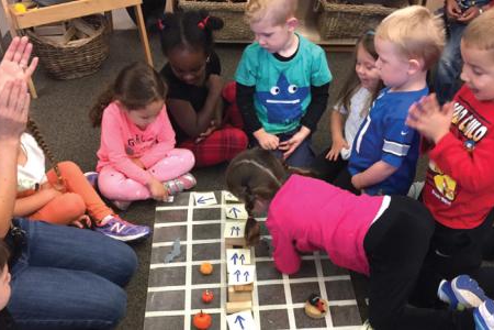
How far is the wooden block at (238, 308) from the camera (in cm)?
137.8
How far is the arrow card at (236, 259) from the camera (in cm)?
147.2
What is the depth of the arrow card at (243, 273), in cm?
139.5
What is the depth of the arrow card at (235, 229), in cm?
158.9
